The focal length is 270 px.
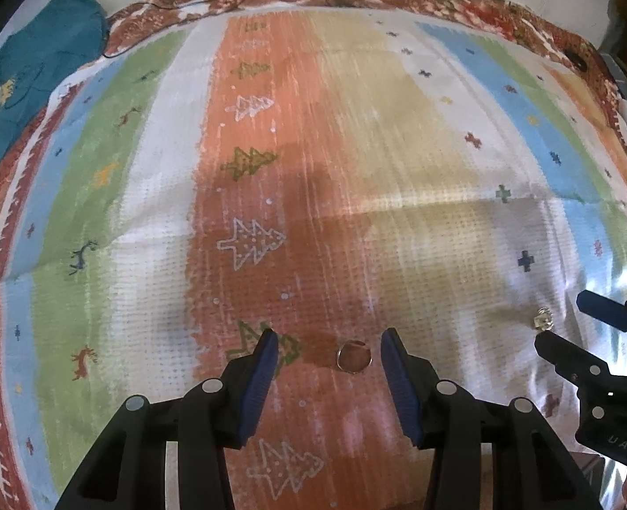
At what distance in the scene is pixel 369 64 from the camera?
242mm

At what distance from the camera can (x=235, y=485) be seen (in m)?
0.107

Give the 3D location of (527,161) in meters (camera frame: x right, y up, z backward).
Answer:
(0.209, 0.097, -0.195)

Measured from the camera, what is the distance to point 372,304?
0.498 feet

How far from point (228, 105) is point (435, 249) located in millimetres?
211

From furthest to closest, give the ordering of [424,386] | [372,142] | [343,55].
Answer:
1. [343,55]
2. [372,142]
3. [424,386]

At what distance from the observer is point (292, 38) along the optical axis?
0.264m

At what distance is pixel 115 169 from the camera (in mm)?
189

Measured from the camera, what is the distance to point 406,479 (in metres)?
0.113

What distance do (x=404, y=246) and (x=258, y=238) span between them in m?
0.091

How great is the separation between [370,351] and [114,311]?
0.552 ft

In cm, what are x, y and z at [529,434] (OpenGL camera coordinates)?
(6.0, -4.9, -4.5)

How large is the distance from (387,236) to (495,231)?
0.086m

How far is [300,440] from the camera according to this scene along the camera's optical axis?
122 mm

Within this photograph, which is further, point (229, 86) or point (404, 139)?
point (229, 86)

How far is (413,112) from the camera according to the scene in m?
0.210

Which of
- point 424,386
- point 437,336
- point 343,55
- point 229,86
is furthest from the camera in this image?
point 343,55

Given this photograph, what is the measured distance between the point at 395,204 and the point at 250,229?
9.7cm

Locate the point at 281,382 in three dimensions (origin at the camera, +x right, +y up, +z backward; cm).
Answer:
(-1.8, -6.9, -13.5)

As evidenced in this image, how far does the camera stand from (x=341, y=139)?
196 mm

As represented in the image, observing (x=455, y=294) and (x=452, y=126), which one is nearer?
(x=455, y=294)

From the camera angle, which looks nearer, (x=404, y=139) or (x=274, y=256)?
(x=274, y=256)

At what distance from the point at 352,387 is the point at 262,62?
31.4cm
